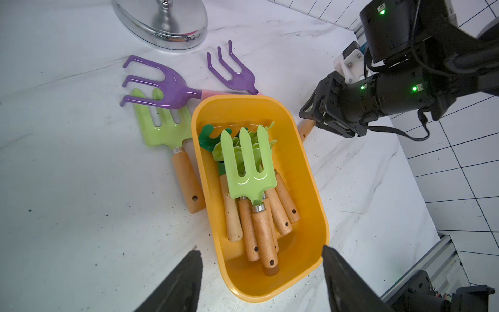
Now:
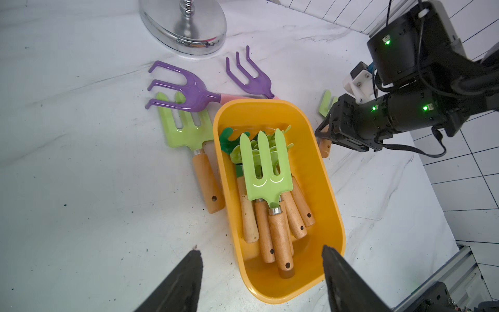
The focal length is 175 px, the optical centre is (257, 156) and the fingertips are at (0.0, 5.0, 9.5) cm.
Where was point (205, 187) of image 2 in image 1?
[185, 187]
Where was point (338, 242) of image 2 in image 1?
[322, 237]
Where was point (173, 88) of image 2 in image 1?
[150, 84]
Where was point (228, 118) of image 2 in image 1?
[209, 115]
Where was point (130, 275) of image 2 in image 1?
[105, 281]
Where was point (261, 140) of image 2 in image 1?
[243, 137]
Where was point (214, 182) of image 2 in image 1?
[195, 181]
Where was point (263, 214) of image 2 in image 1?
[247, 212]
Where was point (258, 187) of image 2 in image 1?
[241, 184]
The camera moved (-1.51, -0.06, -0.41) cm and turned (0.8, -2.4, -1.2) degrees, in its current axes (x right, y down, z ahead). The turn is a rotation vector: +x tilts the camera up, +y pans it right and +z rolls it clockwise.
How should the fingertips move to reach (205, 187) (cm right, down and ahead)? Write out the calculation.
Same point in image 1: (185, 187)
Lens distortion: small
Corrected for the turn = (185, 187) rotated by (-0.8, 2.4, 1.2) degrees = (193, 188)
Disparity in x = 193 − 205 = -12 px
Pixels from centre = 193 − 257 = -64 px
Depth = (focal length × move right − pixels from centre × move ahead) ÷ disparity = (175 × (-1.51) − (-64) × (-0.41)) ÷ (-12) = (-264.25 − 26.24) ÷ (-12) = -290.49 ÷ (-12) = 24.2 cm
Right of the camera ≈ -7.2 cm
Down from the camera ≈ 4.1 cm
From the fingertips = (right, down, depth) − fingertips = (-7.2, 4.1, 24.2) − (0.0, 5.0, 9.5) = (-7.2, -0.9, 14.7) cm
Between the fingers? no
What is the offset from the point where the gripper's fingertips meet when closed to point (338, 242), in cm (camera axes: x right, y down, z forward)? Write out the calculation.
Same point in image 1: (322, 237)
Lens distortion: small
Corrected for the turn = (322, 237) rotated by (-0.8, 2.4, 1.2) degrees = (329, 243)
Disparity in x = 329 − 338 = -9 px, too small to triangulate
Depth ≈ 26.3 cm
Right of the camera ≈ 12.1 cm
Down from the camera ≈ 12.1 cm
From the fingertips = (right, down, depth) − fingertips = (12.1, 12.1, 26.3) − (0.0, 5.0, 9.5) = (12.1, 7.1, 16.8) cm
Between the fingers? no
